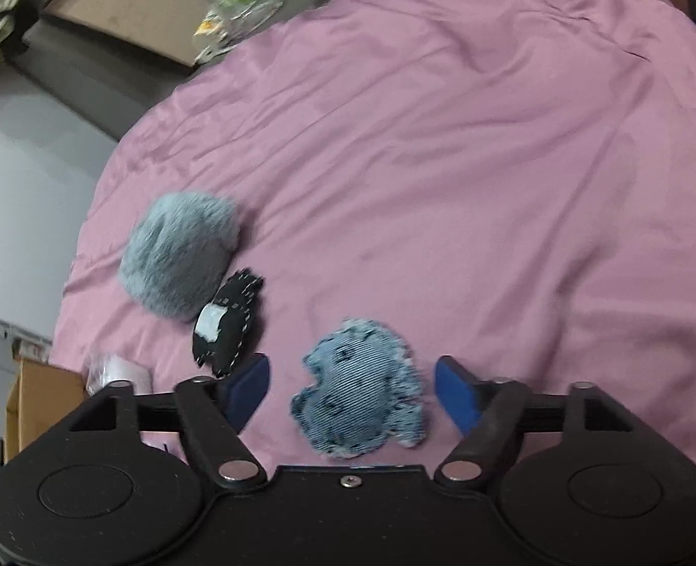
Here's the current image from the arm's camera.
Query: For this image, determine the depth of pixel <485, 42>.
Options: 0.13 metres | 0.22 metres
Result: 0.22 metres
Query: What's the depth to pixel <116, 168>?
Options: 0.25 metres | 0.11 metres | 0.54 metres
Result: 0.54 metres
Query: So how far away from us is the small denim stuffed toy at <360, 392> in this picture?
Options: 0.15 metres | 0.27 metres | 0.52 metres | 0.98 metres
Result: 0.15 metres
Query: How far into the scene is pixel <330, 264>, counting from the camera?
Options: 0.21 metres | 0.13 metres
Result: 0.21 metres
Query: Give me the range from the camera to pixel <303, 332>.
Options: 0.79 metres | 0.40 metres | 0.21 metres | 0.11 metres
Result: 0.21 metres
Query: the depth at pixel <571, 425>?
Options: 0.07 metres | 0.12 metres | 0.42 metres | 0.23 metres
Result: 0.07 metres
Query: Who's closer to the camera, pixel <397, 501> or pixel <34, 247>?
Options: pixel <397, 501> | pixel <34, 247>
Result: pixel <397, 501>
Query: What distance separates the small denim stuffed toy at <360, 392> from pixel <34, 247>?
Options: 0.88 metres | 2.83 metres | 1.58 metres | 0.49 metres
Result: 1.58 metres
